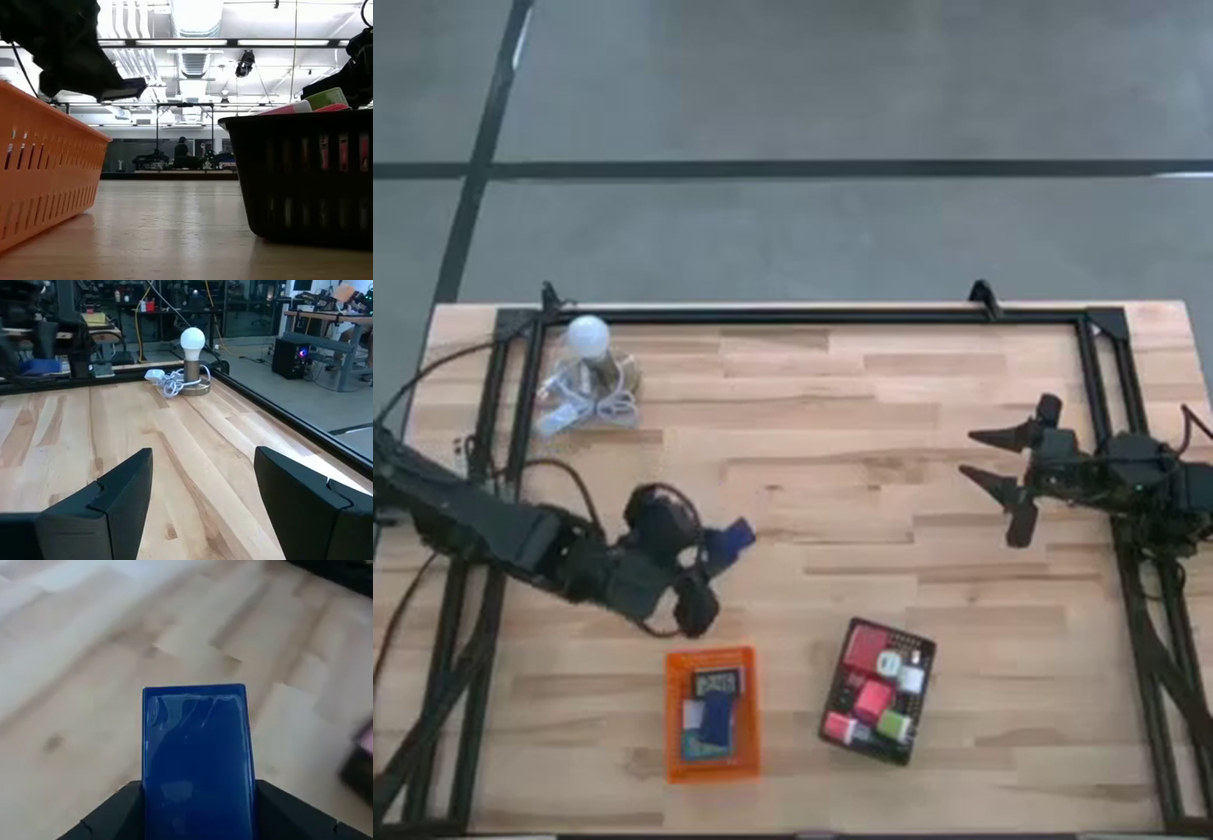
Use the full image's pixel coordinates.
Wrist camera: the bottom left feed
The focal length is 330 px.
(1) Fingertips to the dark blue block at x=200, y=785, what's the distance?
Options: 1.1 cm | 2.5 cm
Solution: 2.5 cm
